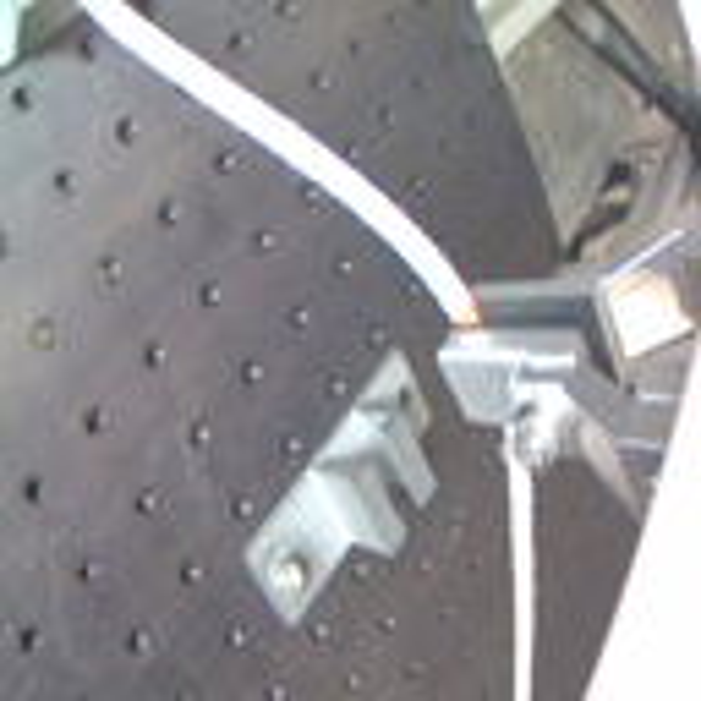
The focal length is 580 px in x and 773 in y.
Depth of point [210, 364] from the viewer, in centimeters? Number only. 19.2
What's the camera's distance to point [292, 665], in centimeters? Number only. 20.8
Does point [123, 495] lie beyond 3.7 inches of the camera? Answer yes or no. Yes.
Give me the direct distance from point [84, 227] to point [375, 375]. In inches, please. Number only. 4.7
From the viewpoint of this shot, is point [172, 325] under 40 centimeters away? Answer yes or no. Yes.
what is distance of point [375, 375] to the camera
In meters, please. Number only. 0.232
